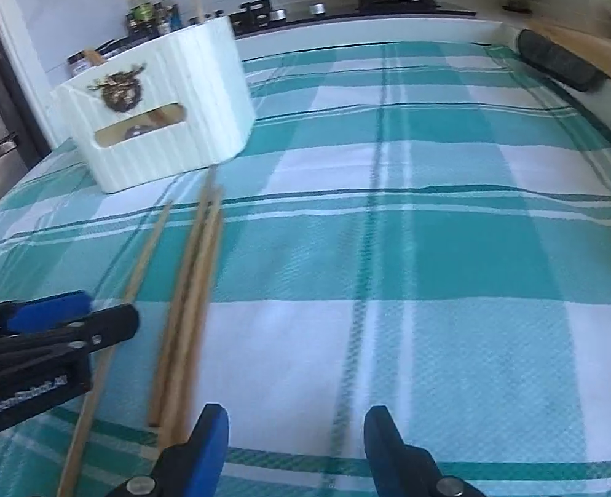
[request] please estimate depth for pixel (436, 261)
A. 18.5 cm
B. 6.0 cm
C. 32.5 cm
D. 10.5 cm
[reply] A
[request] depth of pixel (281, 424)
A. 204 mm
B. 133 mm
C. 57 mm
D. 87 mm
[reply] B
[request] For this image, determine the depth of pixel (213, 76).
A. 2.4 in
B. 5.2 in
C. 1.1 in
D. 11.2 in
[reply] D
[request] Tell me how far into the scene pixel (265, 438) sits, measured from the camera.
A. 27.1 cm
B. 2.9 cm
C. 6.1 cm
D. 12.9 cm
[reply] D
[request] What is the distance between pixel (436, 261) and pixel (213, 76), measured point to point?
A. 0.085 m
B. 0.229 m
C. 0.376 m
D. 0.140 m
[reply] B
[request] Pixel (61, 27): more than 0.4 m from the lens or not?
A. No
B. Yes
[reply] B
